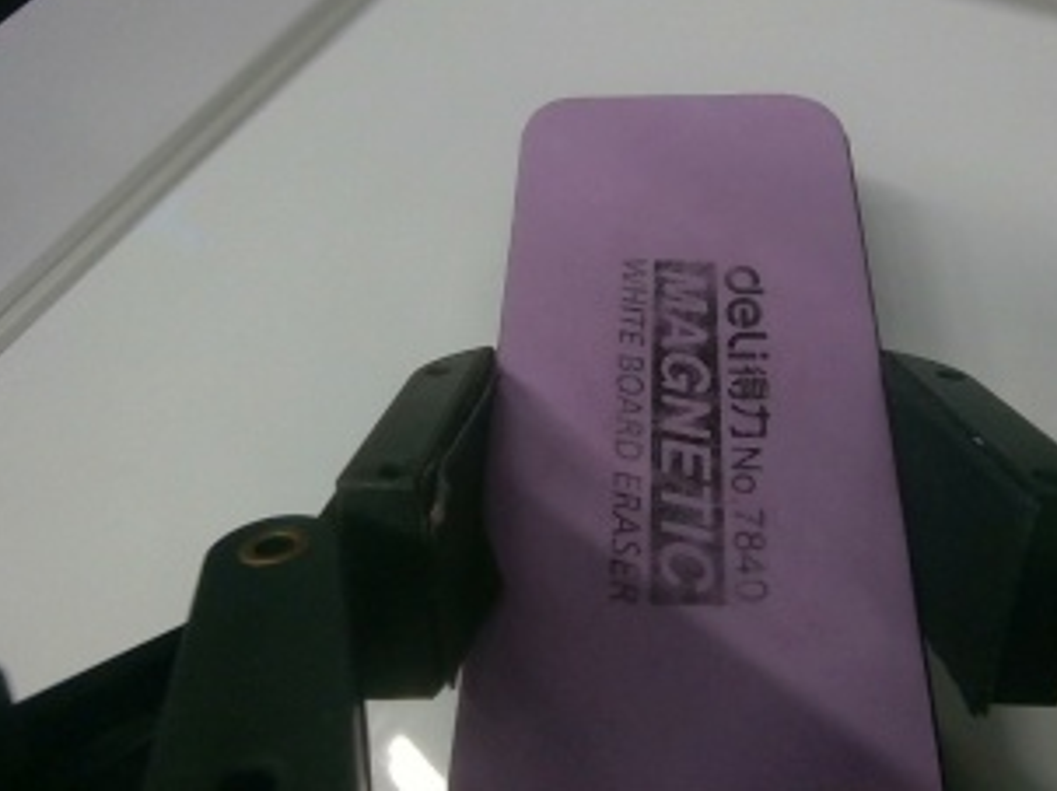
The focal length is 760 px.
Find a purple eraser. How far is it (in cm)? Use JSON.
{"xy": [698, 652], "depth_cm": 7.4}
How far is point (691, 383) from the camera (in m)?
0.085
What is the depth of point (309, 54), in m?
0.213
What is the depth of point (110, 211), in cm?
22.2
